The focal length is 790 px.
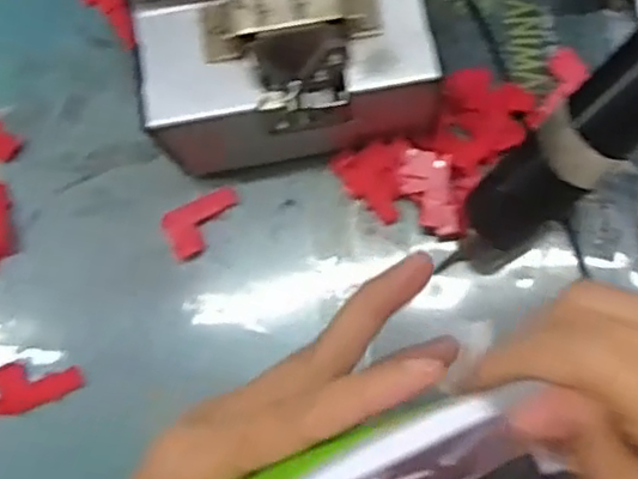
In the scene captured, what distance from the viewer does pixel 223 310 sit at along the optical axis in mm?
397

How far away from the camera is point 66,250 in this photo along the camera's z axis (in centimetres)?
40.7

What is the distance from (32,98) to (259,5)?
0.553 feet

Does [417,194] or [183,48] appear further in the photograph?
[417,194]

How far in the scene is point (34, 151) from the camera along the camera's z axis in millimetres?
414

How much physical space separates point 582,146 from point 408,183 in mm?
97

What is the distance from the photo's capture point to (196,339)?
397 millimetres

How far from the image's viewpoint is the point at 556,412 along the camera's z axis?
20.0 cm

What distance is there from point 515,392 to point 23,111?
0.310m

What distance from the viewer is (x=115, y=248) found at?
0.405 meters

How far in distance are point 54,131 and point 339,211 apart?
0.494ft

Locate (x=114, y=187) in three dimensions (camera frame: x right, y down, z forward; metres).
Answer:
(-0.101, -0.027, 0.408)

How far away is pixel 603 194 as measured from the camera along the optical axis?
0.383m

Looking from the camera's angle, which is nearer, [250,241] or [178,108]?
[178,108]

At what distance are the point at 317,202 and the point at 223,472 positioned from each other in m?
0.188

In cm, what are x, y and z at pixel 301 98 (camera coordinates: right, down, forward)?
(-0.7, -5.9, 32.9)

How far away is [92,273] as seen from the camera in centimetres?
40.5

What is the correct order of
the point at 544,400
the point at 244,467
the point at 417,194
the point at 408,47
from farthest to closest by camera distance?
the point at 417,194 > the point at 408,47 > the point at 244,467 > the point at 544,400

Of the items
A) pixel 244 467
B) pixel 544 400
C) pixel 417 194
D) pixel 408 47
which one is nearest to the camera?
pixel 544 400

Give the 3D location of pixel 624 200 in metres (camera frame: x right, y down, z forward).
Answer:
(0.153, -0.019, 0.383)

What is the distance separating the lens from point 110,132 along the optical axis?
410 millimetres

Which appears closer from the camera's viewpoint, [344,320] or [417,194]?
[344,320]

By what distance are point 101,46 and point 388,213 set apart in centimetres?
17.3
